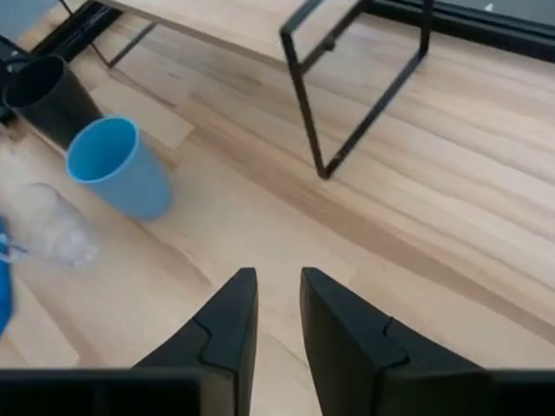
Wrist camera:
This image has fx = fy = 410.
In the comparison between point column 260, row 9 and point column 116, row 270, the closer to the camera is point column 260, row 9.
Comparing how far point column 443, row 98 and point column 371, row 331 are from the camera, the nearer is point column 371, row 331.
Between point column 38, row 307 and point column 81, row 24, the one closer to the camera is point column 38, row 307.
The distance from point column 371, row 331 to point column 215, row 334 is 0.03 m.
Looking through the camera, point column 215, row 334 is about 0.07 m away.
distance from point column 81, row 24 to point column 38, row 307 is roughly 0.49 m
